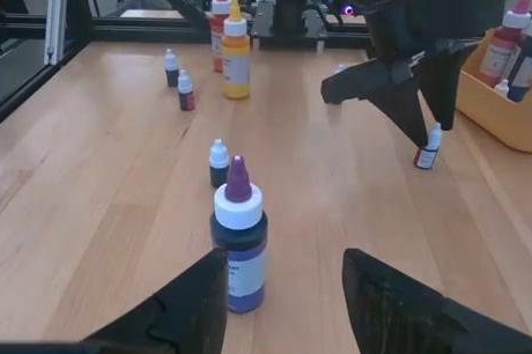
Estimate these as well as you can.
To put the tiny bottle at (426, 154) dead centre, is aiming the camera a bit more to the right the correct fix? Yes.
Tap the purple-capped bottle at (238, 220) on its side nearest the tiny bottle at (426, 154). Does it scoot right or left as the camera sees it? Left.
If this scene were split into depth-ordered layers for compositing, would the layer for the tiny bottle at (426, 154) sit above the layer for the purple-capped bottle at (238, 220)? No.
